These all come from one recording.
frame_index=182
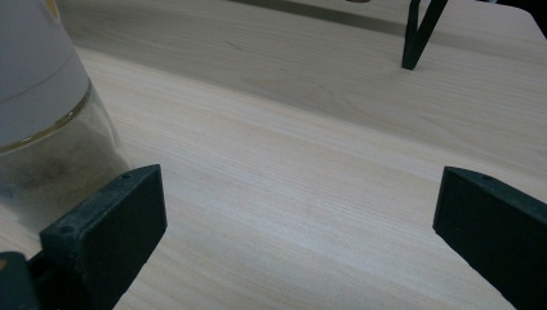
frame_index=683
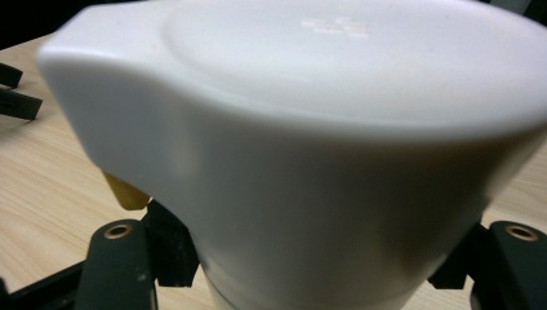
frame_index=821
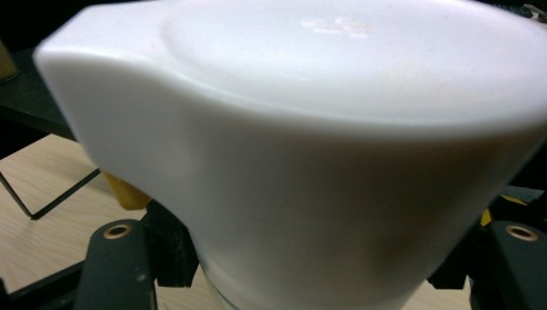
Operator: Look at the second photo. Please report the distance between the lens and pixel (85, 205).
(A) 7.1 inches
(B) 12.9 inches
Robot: A
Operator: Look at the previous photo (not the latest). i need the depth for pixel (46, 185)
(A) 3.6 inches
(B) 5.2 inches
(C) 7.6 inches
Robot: C
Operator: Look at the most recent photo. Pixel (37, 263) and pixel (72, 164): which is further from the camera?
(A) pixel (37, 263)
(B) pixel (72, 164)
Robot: B
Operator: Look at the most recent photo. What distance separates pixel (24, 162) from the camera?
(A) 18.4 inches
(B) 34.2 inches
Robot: A
